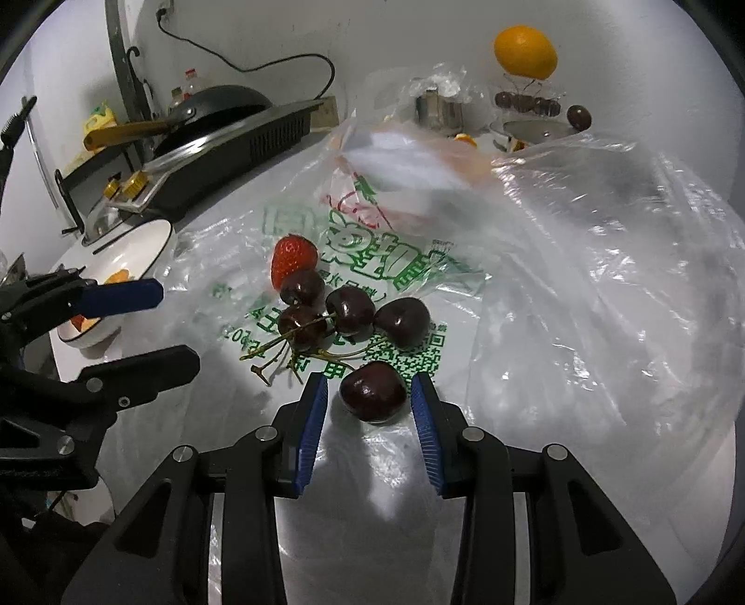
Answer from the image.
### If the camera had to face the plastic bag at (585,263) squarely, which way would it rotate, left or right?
Right

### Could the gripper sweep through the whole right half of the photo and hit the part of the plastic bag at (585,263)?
Yes

